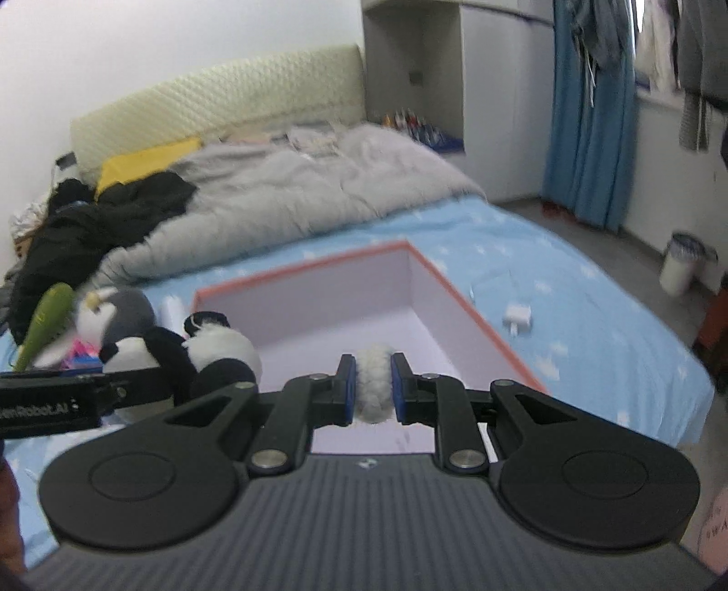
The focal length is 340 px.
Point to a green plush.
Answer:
[46,318]

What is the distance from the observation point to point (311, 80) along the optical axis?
162.1 cm

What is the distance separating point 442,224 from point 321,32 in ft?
5.243

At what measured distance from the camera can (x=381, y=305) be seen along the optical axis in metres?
0.496

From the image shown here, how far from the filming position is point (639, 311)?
0.449m

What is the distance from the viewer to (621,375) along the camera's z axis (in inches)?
13.72

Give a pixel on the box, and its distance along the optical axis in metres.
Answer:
(478, 318), 0.314 metres

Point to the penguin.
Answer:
[118, 314]

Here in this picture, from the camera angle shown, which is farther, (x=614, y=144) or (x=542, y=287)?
(x=614, y=144)

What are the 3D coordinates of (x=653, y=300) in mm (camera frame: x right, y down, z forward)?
(1411, 97, 1241)

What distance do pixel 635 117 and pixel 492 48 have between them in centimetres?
92.6

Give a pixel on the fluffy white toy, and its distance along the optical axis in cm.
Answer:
(373, 387), 12.2 cm

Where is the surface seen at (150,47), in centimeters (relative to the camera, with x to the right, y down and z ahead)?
(-124.2, -132.5, 125.3)

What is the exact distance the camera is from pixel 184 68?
1405mm

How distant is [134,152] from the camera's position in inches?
57.31

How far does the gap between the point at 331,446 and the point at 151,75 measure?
2070mm

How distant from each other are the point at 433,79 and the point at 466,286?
1.698 m

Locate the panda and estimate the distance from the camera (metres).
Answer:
(200, 350), 0.174 metres

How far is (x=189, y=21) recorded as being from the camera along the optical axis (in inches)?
49.54

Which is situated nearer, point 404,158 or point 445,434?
point 445,434

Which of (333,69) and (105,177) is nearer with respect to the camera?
(105,177)

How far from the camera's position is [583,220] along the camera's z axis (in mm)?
1826
